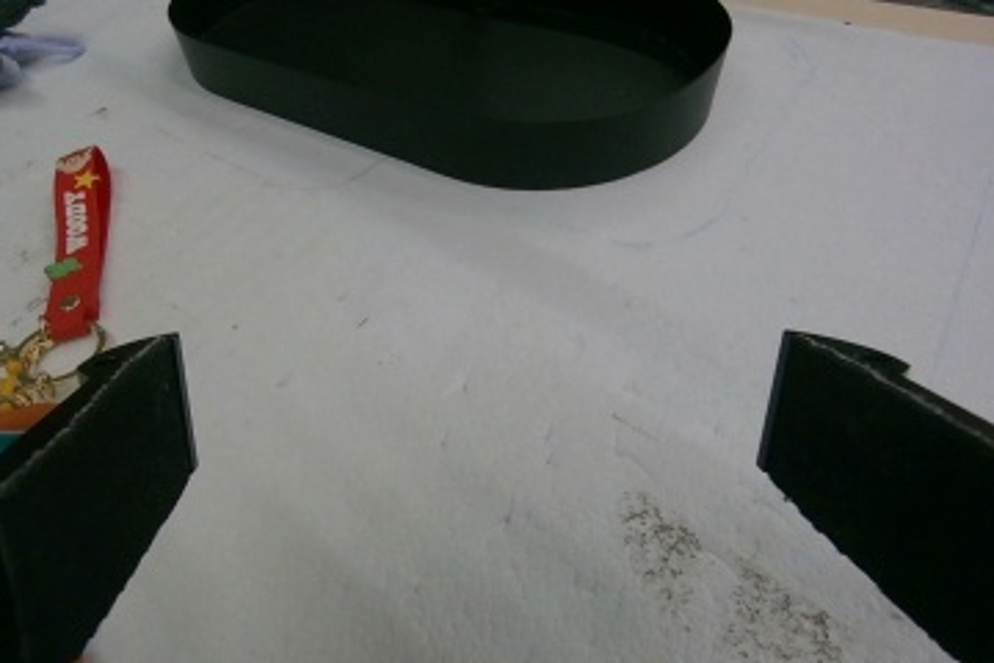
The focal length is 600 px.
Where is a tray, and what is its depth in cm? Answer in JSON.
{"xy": [525, 92], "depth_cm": 28.2}
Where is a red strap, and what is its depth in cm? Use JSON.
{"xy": [84, 172], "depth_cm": 25.2}
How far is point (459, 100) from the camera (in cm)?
28.4
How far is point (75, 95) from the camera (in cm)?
33.4
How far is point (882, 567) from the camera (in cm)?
7.4
